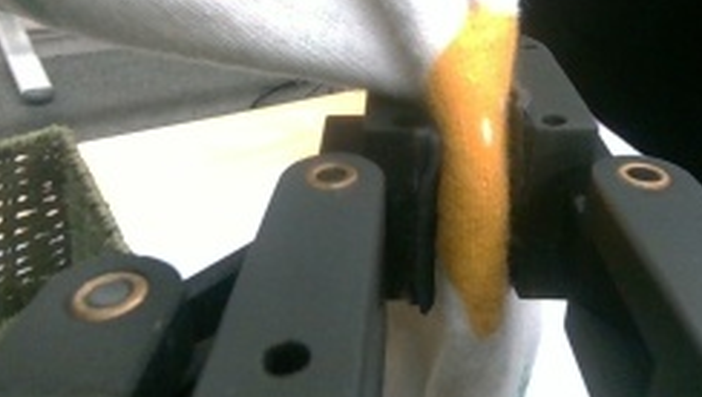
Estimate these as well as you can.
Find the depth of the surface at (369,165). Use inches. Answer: 3.3
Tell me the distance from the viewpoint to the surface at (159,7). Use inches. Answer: 3.8
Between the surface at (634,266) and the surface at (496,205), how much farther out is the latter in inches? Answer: 0.9
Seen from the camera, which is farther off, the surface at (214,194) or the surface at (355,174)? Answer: surface at (214,194)
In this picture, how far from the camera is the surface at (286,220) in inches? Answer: 2.9
